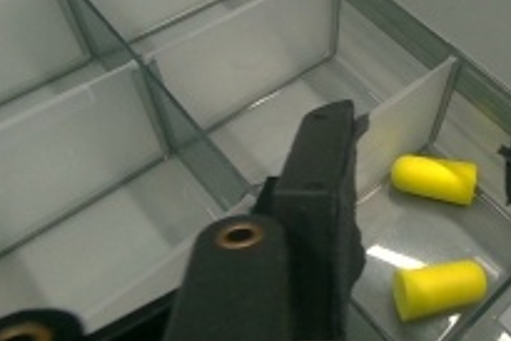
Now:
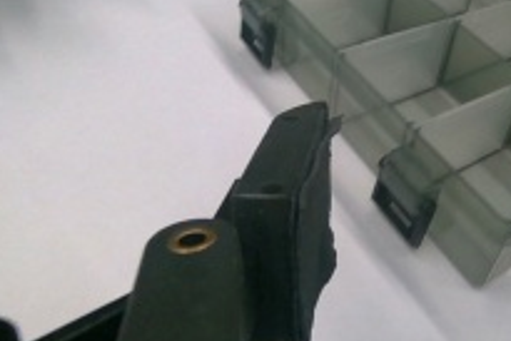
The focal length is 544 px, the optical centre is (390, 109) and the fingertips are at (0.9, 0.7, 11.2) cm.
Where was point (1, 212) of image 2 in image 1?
out of view
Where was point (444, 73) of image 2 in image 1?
[173, 134]
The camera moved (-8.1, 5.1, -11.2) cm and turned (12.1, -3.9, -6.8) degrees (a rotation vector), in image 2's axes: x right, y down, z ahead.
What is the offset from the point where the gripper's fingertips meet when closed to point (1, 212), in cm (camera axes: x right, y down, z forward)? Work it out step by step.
In image 1: out of view, so can't triangulate
Depth by eye ≈ 18.9 cm
Right of the camera ≈ -13.7 cm
Down from the camera ≈ 3.6 cm
Offset = (right, down, depth) − fingertips = (-13.7, 3.6, 18.9) − (0.9, 0.7, 11.2) = (-14.6, 2.9, 7.7) cm
Would closing now pinch that exact spot? no
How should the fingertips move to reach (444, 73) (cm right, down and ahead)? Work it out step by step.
In image 1: (173, 134)
Lens distortion: small
Without the rotation = (173, 134) rotated by (-12.1, 3.9, 6.8) degrees = (201, 225)
Disparity in x = 201 − 444 = -243 px
Pixels from centre = 201 − 390 = -189 px
Depth = (focal length × move right − pixels from centre × move ahead) / disparity = (544 × (-8.1) − (-189) × (-11.2)) / (-243) = (-4406.4 − 2116.8) / (-243) = -6523.2 / (-243) = 26.8 cm
Right of the camera = (x − centre x) × depth / focal length = (444 − 390) × 26.8 / 544 = 2.7 cm
Down from the camera = (y − centre y) × depth / focal length = (73 − 109) × 26.8 / 544 = -1.8 cm
Offset = (right, down, depth) − fingertips = (2.7, -1.8, 26.8) − (0.9, 0.7, 11.2) = (1.8, -2.5, 15.6) cm
Would closing now pinch that exact spot? no
